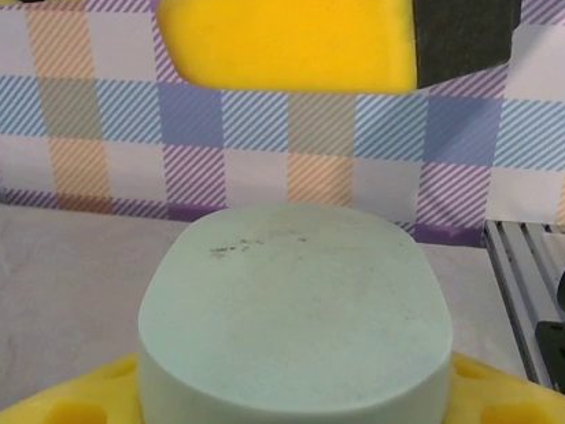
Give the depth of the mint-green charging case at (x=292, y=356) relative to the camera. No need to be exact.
2 inches.

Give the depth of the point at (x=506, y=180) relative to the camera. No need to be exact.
27 inches.

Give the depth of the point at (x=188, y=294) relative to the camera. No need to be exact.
3 inches.

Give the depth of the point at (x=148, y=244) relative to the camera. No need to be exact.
26 inches.

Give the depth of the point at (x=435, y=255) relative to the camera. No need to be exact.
25 inches.

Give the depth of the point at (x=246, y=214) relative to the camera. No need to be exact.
3 inches.

